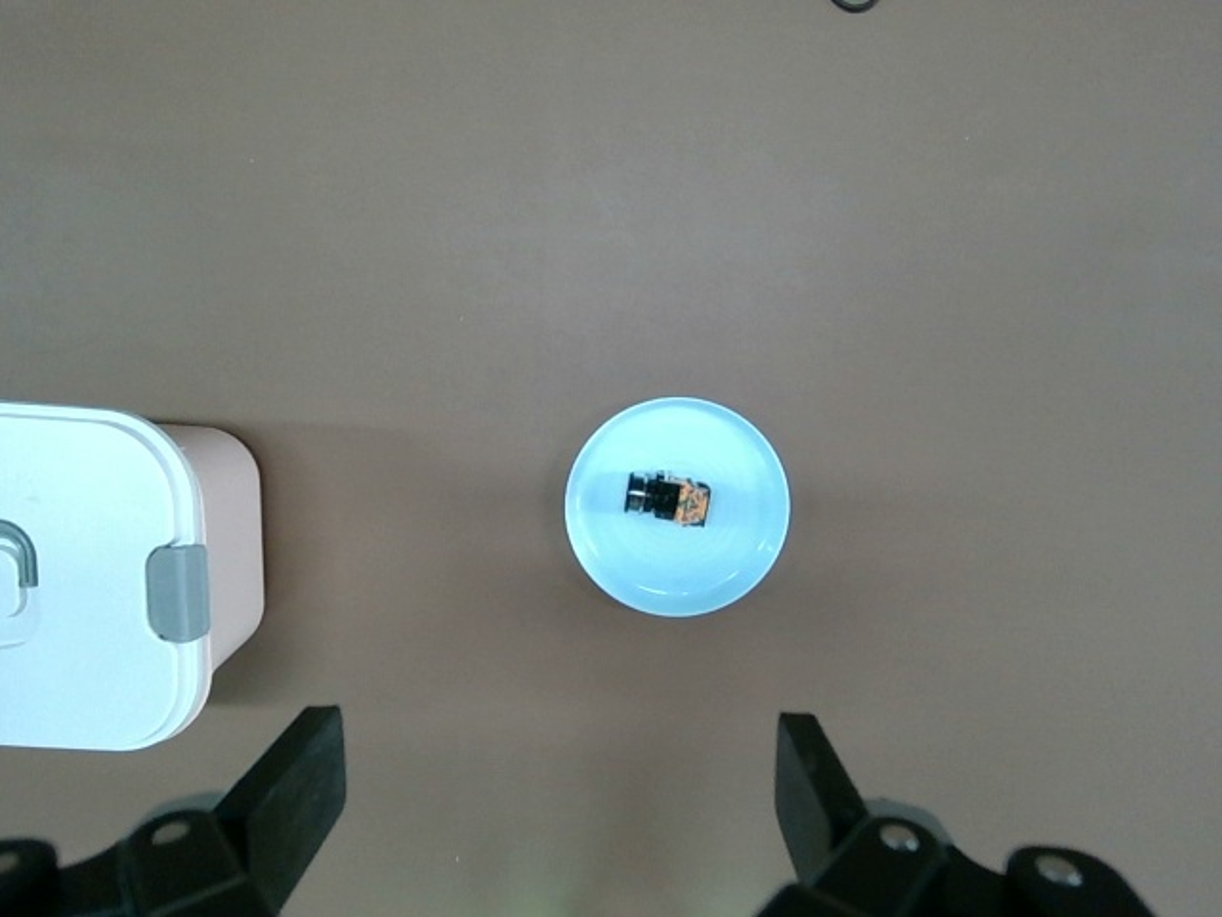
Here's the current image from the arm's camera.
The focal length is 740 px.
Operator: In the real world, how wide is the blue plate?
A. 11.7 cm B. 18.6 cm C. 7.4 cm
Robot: B
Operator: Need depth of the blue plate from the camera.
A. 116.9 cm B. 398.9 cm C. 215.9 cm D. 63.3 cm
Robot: D
